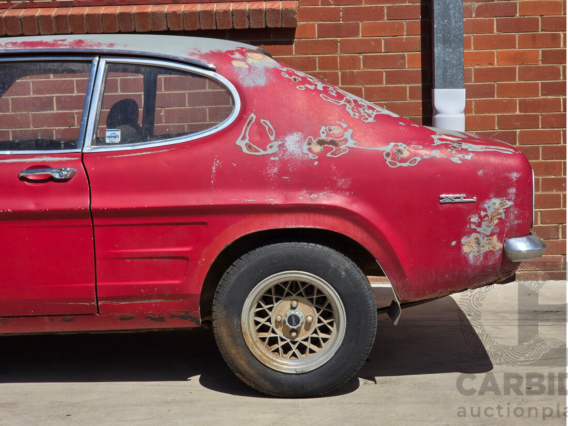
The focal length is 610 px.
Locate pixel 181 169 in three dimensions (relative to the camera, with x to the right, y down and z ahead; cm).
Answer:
(-51, -22, 306)

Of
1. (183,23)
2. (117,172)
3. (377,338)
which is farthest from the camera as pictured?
(183,23)

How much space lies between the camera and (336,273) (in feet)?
10.1

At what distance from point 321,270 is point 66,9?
3.78 metres

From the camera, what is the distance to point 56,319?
10.2ft

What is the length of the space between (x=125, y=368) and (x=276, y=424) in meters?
1.21

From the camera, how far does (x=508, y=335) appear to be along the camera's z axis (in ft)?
13.3

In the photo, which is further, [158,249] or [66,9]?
[66,9]

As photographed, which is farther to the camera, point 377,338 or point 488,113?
point 488,113

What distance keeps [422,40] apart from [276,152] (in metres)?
2.87

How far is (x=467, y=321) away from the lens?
4.41m

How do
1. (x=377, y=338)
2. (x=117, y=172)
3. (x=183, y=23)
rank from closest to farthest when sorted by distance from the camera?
(x=117, y=172), (x=377, y=338), (x=183, y=23)

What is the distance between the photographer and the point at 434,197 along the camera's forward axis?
308 cm

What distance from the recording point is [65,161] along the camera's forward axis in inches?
121

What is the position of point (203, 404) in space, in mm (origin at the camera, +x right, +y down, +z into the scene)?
(-415, 990, 3143)

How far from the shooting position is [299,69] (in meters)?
5.43

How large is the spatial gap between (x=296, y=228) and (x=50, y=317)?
134 centimetres

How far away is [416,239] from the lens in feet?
10.2

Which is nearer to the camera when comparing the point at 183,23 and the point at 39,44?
the point at 39,44

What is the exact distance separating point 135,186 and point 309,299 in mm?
1061

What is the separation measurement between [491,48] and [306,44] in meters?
1.61

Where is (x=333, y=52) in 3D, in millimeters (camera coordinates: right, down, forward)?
(438, -1414, 5360)

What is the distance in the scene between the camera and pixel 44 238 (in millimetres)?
3038
